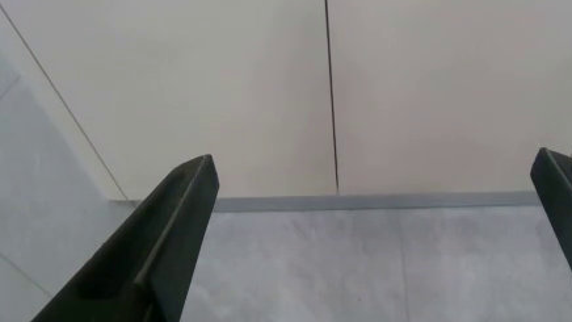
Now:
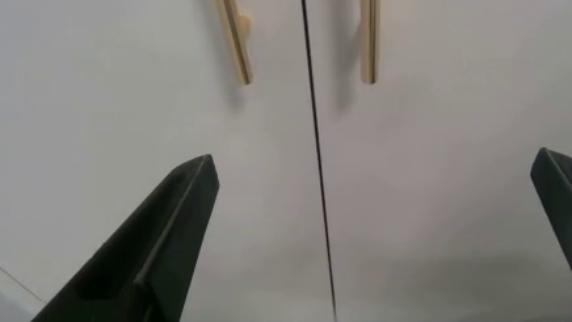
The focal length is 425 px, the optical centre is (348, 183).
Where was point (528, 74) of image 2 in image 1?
out of view
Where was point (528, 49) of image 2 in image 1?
out of view
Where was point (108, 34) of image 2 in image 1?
out of view
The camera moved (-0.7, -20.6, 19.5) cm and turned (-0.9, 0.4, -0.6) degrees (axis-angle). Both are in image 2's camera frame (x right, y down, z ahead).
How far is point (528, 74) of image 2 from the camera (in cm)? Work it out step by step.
Same point in image 1: out of view, so can't triangulate
Depth by eye ~ 29.7 cm
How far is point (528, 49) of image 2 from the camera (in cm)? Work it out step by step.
Same point in image 1: out of view, so can't triangulate
Depth by eye ~ 28.2 cm
